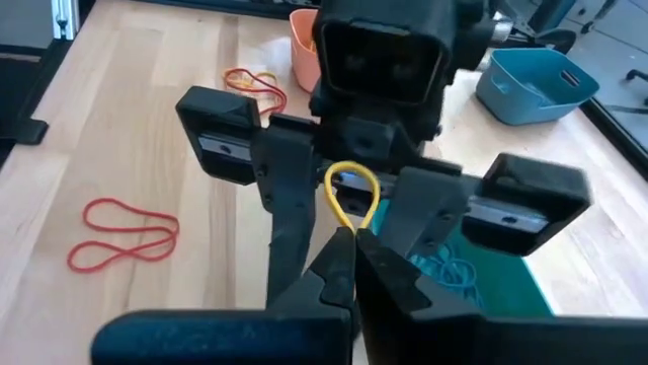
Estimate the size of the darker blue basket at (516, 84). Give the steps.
Actual span ≈ 16.7 cm
Opposite edges: (477, 86), (598, 86)
Span in pixels = 598 − 477 = 121 px
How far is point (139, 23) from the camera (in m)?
0.420
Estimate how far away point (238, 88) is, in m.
0.378
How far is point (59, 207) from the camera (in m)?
0.253
